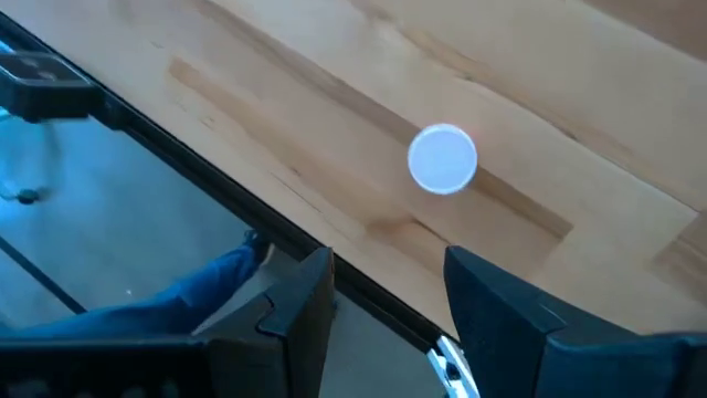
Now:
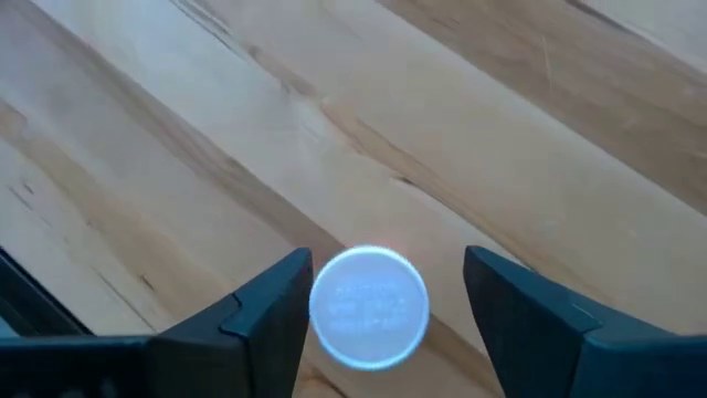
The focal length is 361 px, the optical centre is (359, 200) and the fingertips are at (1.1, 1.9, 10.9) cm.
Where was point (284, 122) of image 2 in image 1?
[371, 44]
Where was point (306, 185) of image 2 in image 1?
[393, 90]
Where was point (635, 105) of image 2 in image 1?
out of view
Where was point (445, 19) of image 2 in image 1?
out of view
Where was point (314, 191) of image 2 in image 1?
[399, 95]
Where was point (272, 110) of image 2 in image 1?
[361, 36]
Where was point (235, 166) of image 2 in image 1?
[342, 84]
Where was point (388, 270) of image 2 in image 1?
[451, 141]
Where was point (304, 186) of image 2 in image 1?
[392, 91]
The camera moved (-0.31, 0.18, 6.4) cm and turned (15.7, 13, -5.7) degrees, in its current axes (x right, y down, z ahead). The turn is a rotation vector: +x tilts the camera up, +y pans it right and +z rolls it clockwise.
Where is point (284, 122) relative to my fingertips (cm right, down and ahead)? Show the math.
In image 1: (371, 44)
Lens distortion: small
With the camera's turn undone = (371, 44) rotated by (-15.7, -13, 5.7) degrees = (300, 148)
Parallax in y = 148 − 122 = 26 px
Pixels from centre = 148 − 200 = -52 px
Depth = (focal length × move down − pixels from centre × move ahead) ÷ parallax = (361 × 0.18 − (-52) × 6.4) ÷ 26 = (64.98 − (-332.8)) ÷ 26 = 397.78 ÷ 26 = 15.3 cm
Right of the camera = (x − centre x) × depth ÷ focal length = (284 − 359) × 15.3 ÷ 361 = -3.2 cm
Down from the camera = (y − centre y) × depth ÷ focal length = (122 − 200) × 15.3 ÷ 361 = -3.3 cm
From the fingertips = (right, down, depth) − fingertips = (-3.2, -3.3, 15.3) − (1.1, 1.9, 10.9) = (-4.3, -5.2, 4.4) cm
Would closing now pinch that exact spot? no
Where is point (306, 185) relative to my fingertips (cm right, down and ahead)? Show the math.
In image 1: (393, 90)
Lens distortion: small, but there's too little parallax to triangulate reliably
Depth by eye ≈ 14.7 cm
Right of the camera = (x − centre x) × depth ÷ focal length = (306 − 359) × 14.7 ÷ 361 = -2.2 cm
Down from the camera = (y − centre y) × depth ÷ focal length = (185 − 200) × 14.7 ÷ 361 = -0.6 cm
From the fingertips = (right, down, depth) − fingertips = (-2.2, -0.6, 14.7) − (1.1, 1.9, 10.9) = (-3.3, -2.5, 3.8) cm
Would closing now pinch that exact spot? no
